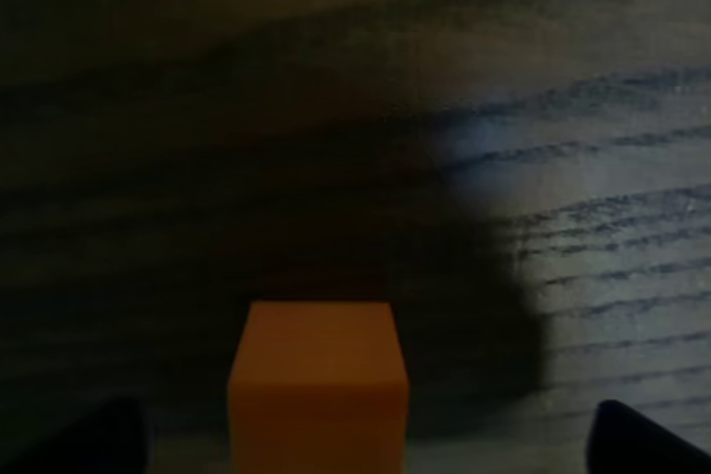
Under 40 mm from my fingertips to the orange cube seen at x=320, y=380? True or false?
True

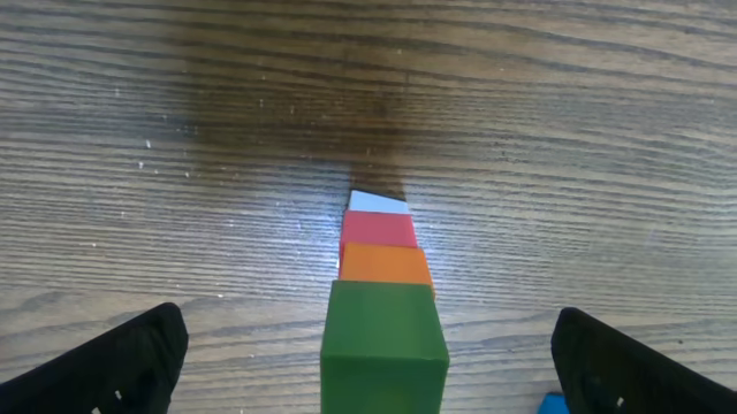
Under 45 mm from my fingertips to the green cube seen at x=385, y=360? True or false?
True

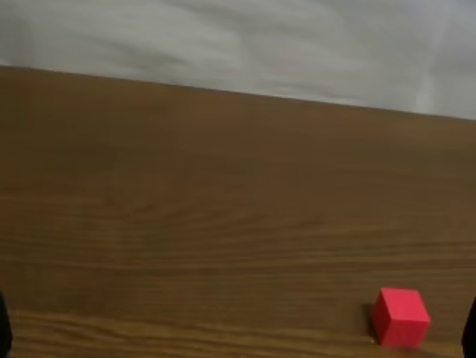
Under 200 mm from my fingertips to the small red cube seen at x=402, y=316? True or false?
False

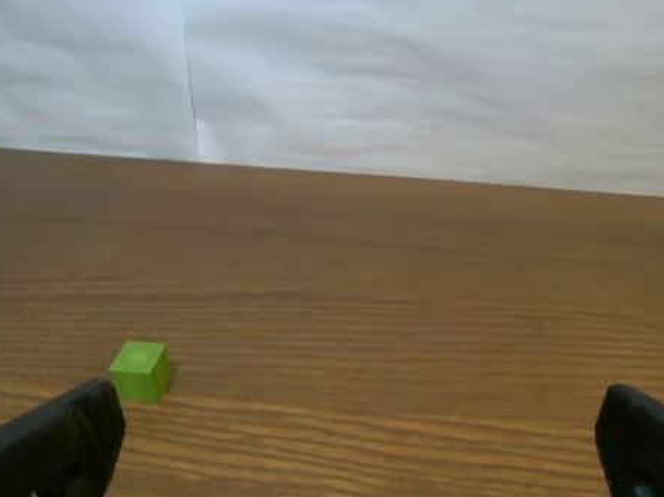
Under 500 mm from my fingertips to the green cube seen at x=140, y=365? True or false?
True

